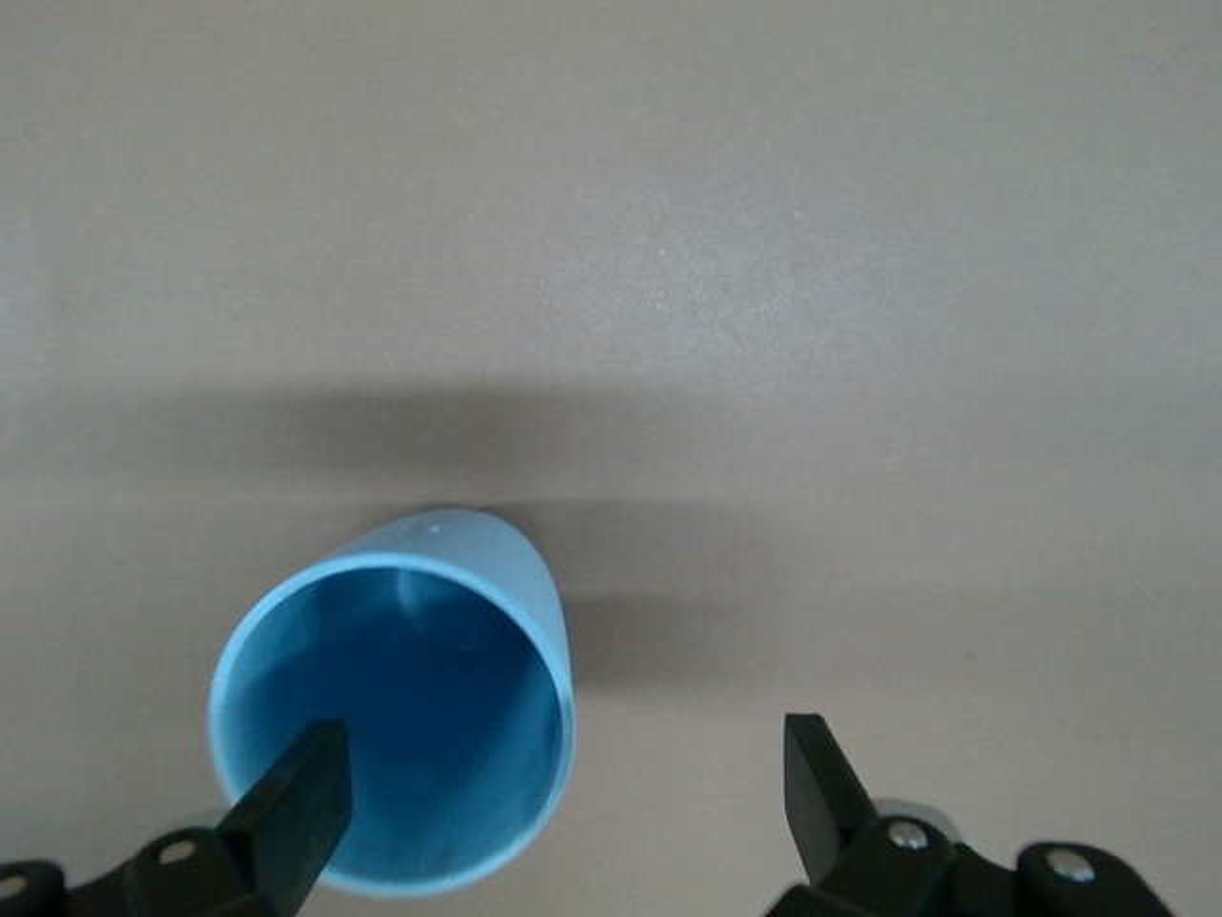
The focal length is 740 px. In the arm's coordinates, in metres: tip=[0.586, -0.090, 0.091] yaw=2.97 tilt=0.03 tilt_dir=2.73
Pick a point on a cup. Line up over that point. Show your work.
Cup: pixel (422, 639)
Where the gripper would land: (567, 730)
Offset right in the picture: about -0.053 m
Offset up in the picture: about -0.011 m, ignoring height (the point only appears above the landing spot because of the viewpoint)
Picture right, in the arm's axes = (cos(yaw), sin(yaw)) = (cos(2.97), sin(2.97)) = (-0.985, 0.171)
Picture up, in the arm's axes = (-sin(yaw), cos(yaw)) = (-0.171, -0.985)
Move = offset right * picture right + offset up * picture up = -0.053 * (-0.985, 0.171) + (-0.011) * (-0.171, -0.985) = (0.054, 0.002) m
Goal = tip + move = (0.586, -0.090) + (0.054, 0.002) = (0.640, -0.088) m
Distance to move = sqrt(0.054^2 + 0.002^2) = 0.054 m
Already lined up (within 0.02 m)? 0.054 >= 0.02, so no
